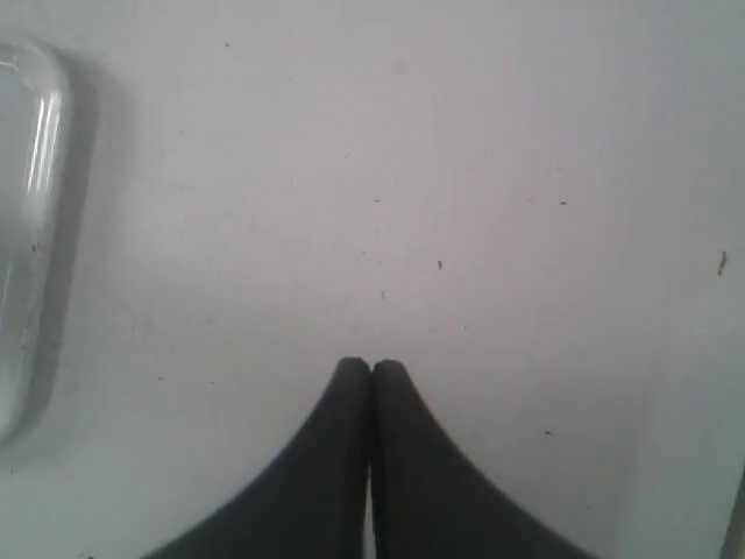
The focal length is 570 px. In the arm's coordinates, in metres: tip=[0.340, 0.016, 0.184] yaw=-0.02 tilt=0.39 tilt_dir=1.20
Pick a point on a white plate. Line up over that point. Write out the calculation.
White plate: at (35, 98)
Where the gripper would land: (314, 317)
Error right in the image ~ -0.135 m
Error up in the image ~ 0.104 m
Image right, in the arm's axes = (cos(yaw), sin(yaw)) = (cos(-0.02), sin(-0.02)) = (1.000, -0.020)
Image up, in the arm's axes = (-sin(yaw), cos(yaw)) = (0.020, 1.000)
Move = error right * image right + error up * image up = -0.135 * (1.000, -0.020) + 0.104 * (0.020, 1.000) = (-0.133, 0.107) m
Goal = tip + move = (0.340, 0.016) + (-0.133, 0.107) = (0.207, 0.123) m
Length of the move = sqrt((-0.133)**2 + 0.107**2) = 0.171 m
Lined up before the move (within 0.02 m)? 0.171 >= 0.02, so no
